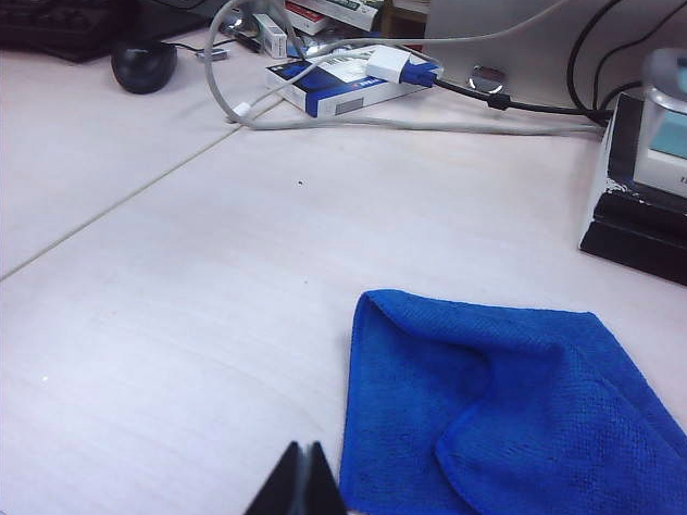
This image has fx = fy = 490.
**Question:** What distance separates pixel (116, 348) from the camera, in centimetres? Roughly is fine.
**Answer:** approx. 28cm

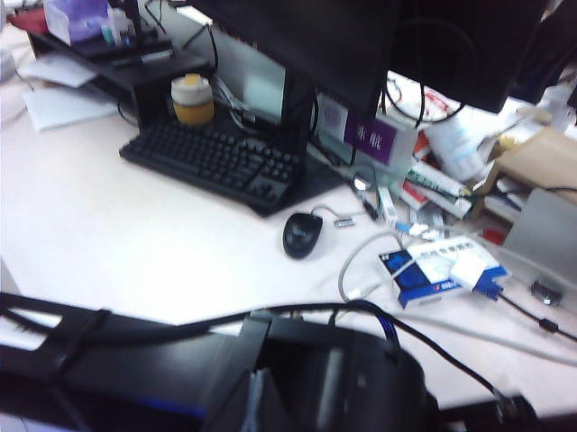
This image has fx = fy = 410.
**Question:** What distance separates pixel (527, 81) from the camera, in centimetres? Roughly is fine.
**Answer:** approx. 165cm

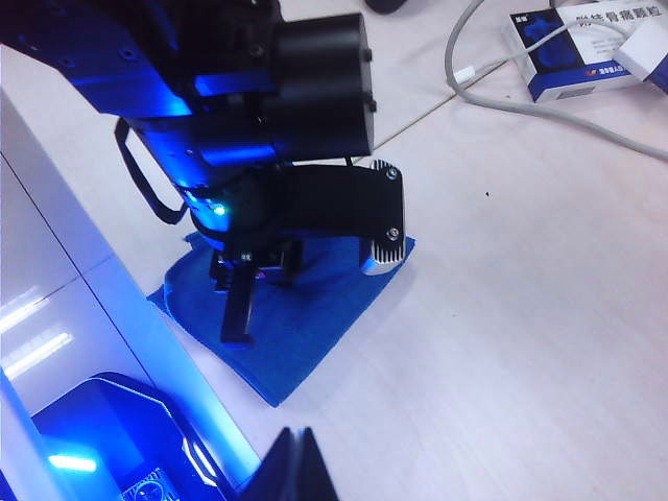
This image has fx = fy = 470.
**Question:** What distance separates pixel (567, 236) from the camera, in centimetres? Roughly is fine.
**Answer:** approx. 43cm

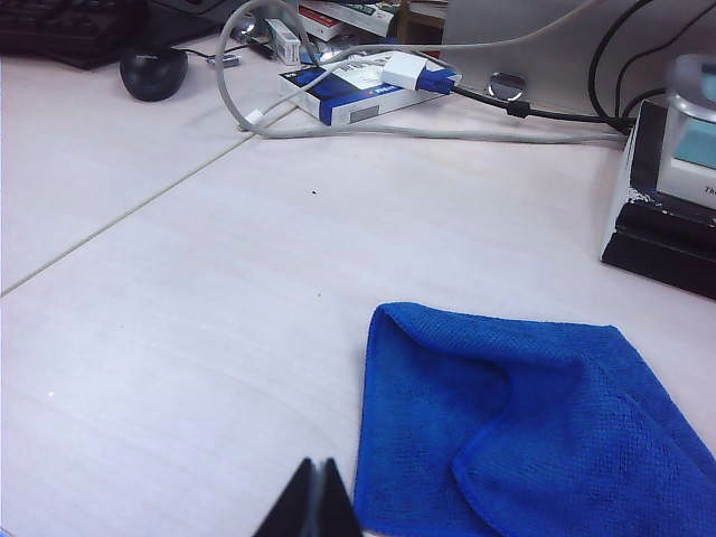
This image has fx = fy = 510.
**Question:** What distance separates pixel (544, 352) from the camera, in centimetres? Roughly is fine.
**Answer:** approx. 23cm

